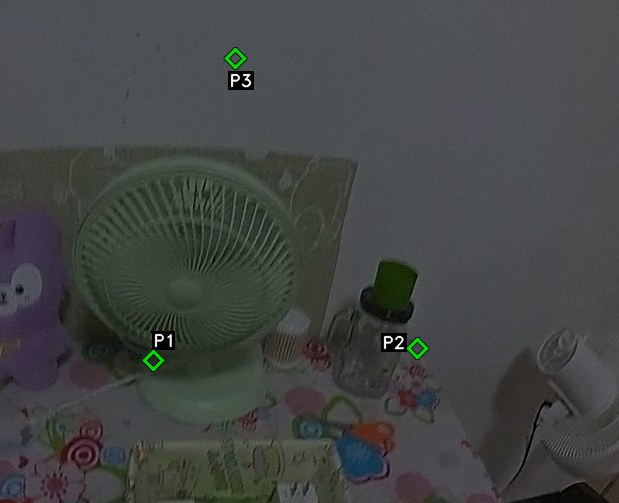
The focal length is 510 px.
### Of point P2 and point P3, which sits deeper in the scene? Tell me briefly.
Point P2 lies farther out.

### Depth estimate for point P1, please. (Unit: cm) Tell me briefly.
Close to 63.3 centimetres.

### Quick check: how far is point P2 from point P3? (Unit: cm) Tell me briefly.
52.6 centimetres

